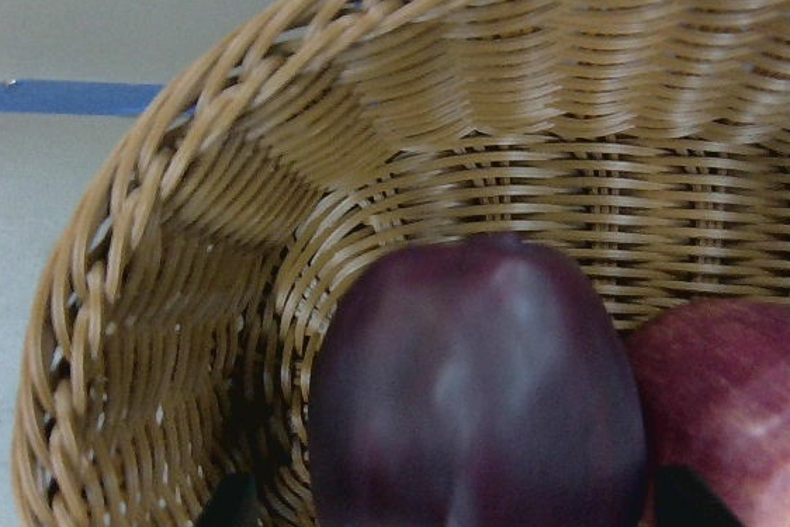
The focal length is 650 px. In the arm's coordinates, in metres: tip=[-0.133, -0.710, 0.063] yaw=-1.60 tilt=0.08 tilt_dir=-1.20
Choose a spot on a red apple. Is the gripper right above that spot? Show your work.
Red apple: at (752, 418)
Spot straight below the gripper: (451, 484)
Gap right in the image ≈ 0.066 m
Gap up in the image ≈ 0.019 m
Image right, in the arm's axes = (cos(yaw), sin(yaw)) = (cos(-1.60), sin(-1.60)) = (-0.029, -1.000)
Image up, in the arm's axes = (-sin(yaw), cos(yaw)) = (1.000, -0.029)
Move = gap right · image right + gap up · image up = 0.066 · (-0.029, -1.000) + 0.019 · (1.000, -0.029) = (0.017, -0.067) m
Target = tip + move = (-0.133, -0.710) + (0.017, -0.067) = (-0.116, -0.777) m
Distance to move = √(0.017² + (-0.067)²) = 0.069 m
Lined up (within 0.02 m)? 0.069 ≥ 0.02, so no
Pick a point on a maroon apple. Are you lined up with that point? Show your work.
Maroon apple: at (478, 404)
Spot straight below the gripper: (451, 484)
Gap right in the image ≈ 0.003 m
Gap up in the image ≈ 0.027 m
Image right, in the arm's axes = (cos(yaw), sin(yaw)) = (cos(-1.60), sin(-1.60)) = (-0.029, -1.000)
Image up, in the arm's axes = (-sin(yaw), cos(yaw)) = (1.000, -0.029)
Move = gap right · image right + gap up · image up = 0.003 · (-0.029, -1.000) + 0.027 · (1.000, -0.029) = (0.027, -0.004) m
Target = tip + move = (-0.133, -0.710) + (0.027, -0.004) = (-0.106, -0.714) m
Distance to move = √(0.027² + (-0.004)²) = 0.027 m
Lined up (within 0.02 m)? 0.027 ≥ 0.02, so no
